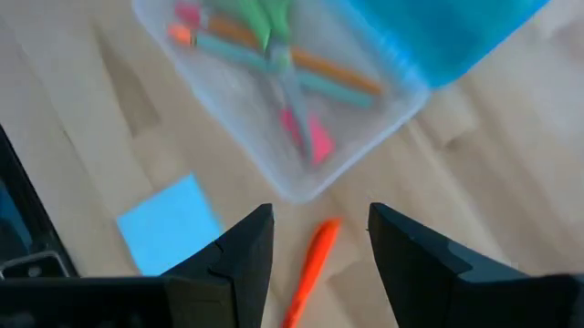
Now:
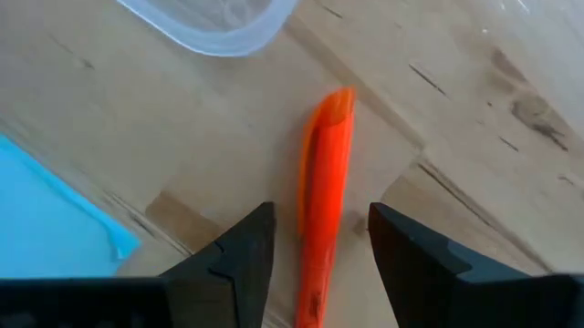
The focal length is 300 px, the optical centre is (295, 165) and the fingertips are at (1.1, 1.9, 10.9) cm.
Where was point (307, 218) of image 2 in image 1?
[303, 275]
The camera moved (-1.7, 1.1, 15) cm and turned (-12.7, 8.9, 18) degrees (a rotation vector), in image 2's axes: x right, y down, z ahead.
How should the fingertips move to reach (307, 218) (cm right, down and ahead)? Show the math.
Match in image 1: (303, 275)
Lens distortion: small
With the camera's turn undone = (303, 275) rotated by (12.7, -8.9, -18) degrees = (280, 205)
Parallax in x = 280 - 307 = -27 px
Pixels from centre = 280 - 295 = -15 px
Depth = (focal length * move right - pixels from centre * move ahead) / parallax = (300 * (-1.7) - (-15) * 15) / (-27) = (-510 - (-225)) / (-27) = -285 / (-27) = 10.6 cm
Right of the camera = (x - centre x) * depth / focal length = (307 - 295) * 10.6 / 300 = 0.4 cm
Down from the camera = (y - centre y) * depth / focal length = (218 - 165) * 10.6 / 300 = 1.9 cm
Offset = (right, down, depth) - fingertips = (0.4, 1.9, 10.6) - (1.1, 1.9, 10.9) = (-0.7, 0.0, -0.3) cm
Is that point where the fingertips would close? yes
